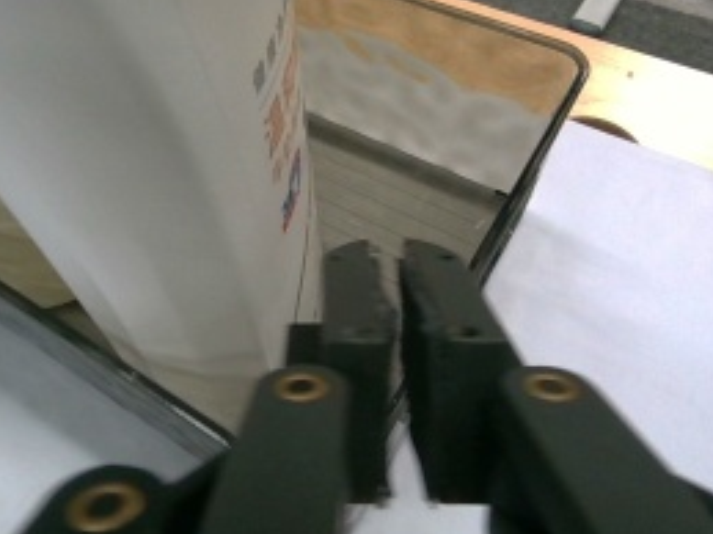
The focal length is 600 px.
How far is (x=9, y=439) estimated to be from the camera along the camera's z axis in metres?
0.20

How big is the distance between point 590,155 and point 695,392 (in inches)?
4.18

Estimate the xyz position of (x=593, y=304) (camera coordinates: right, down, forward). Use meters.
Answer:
(0.087, 0.014, 0.223)

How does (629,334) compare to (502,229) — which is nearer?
(502,229)

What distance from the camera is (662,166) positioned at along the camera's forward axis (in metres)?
0.26

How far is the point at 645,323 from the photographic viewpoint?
219 mm

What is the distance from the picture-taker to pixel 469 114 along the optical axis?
0.23m

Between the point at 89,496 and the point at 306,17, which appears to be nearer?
the point at 89,496

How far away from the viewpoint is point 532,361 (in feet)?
0.69

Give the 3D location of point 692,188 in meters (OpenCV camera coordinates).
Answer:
(0.138, -0.033, 0.250)

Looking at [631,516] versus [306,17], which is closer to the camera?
[631,516]

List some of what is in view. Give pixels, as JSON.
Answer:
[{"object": "white bottle", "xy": [94, 133]}]

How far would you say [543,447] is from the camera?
0.201 ft

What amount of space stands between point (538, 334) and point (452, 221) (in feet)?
0.18

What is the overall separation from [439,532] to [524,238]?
0.12 metres

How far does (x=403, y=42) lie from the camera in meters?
0.22

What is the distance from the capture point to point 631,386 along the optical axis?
207 mm

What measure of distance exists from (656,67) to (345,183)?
0.19 m
